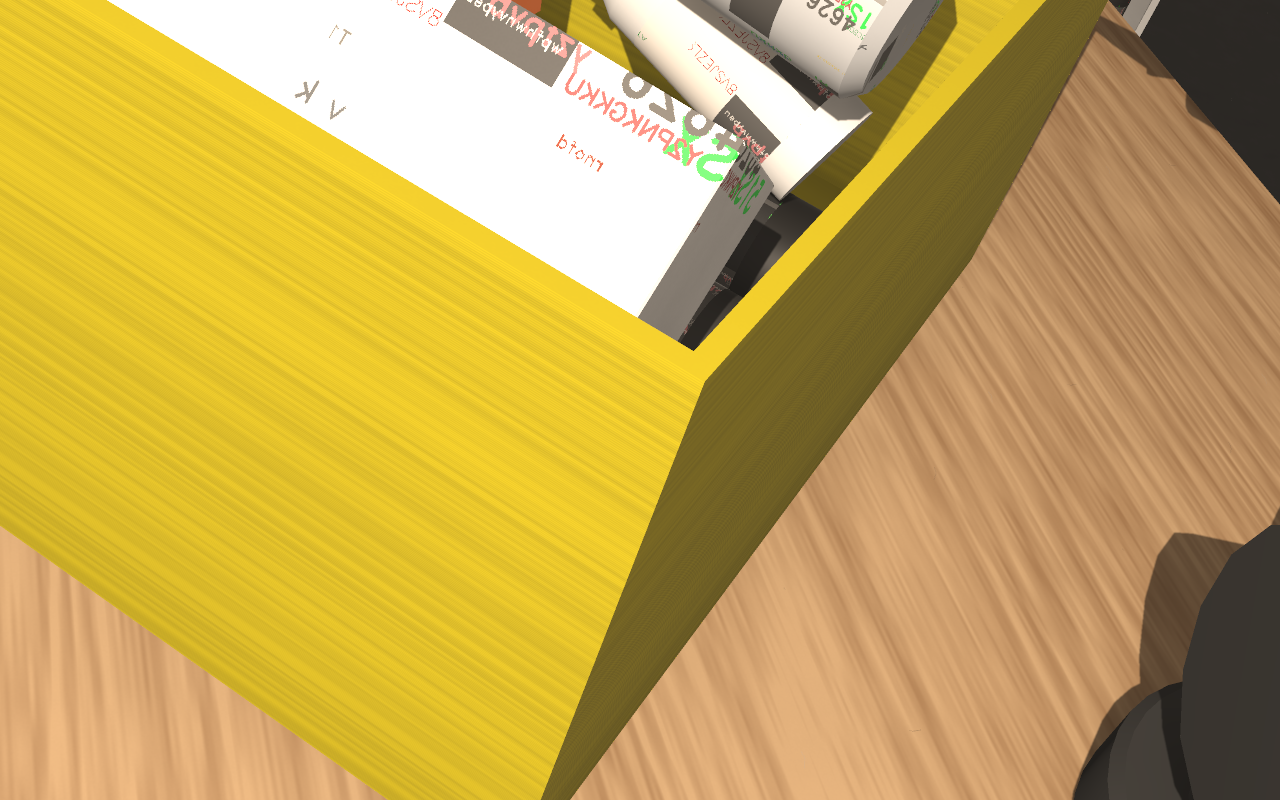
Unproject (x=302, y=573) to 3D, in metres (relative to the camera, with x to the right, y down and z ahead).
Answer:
(-0.093, 0.048, 0.419)

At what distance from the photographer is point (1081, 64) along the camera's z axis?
88.9 cm

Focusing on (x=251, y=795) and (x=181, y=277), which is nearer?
(x=181, y=277)

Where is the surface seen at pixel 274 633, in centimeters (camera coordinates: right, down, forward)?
(-10.7, 6.8, 44.5)

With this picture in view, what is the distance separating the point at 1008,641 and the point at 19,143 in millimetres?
382

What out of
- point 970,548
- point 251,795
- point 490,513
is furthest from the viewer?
point 970,548

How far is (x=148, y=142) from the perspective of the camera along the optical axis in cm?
35.1

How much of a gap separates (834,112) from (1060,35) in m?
0.089

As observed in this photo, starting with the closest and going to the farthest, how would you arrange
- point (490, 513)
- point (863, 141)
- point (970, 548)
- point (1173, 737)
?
point (490, 513) < point (1173, 737) < point (970, 548) < point (863, 141)

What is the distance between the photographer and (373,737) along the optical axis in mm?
449

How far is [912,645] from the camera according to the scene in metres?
0.557

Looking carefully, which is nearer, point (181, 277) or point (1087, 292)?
point (181, 277)

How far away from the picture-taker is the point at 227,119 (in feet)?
1.092

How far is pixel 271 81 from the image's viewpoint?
452 millimetres

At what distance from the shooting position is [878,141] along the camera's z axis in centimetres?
71.4

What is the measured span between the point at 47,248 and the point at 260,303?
0.242 feet

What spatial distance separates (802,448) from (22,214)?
260mm

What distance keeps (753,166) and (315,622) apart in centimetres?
18.3

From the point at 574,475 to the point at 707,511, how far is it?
0.244ft

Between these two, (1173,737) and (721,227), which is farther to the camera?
(1173,737)

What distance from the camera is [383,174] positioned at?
0.322m

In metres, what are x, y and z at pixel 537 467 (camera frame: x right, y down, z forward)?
(-0.023, 0.015, 0.343)

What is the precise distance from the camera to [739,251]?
1.999 ft
